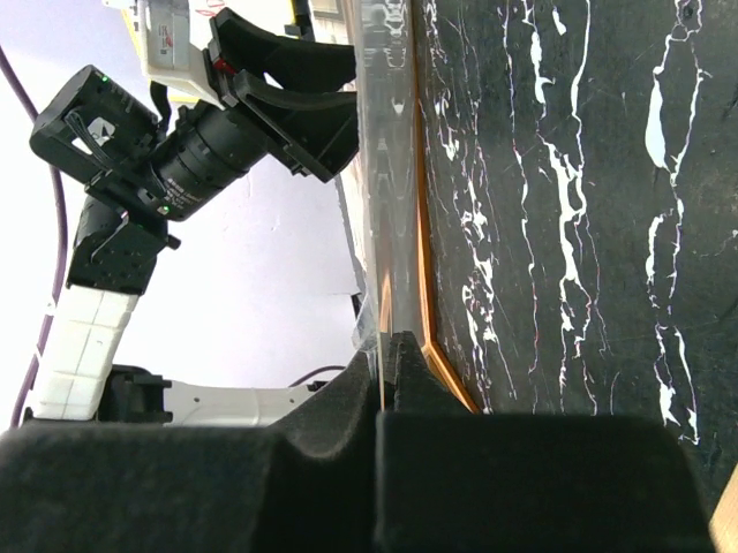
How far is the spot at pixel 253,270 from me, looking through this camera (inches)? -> 38.1 inches
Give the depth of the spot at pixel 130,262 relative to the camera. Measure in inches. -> 16.8 inches
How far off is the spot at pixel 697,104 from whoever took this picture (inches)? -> 5.3 inches
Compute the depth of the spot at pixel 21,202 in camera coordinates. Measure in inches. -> 33.6 inches
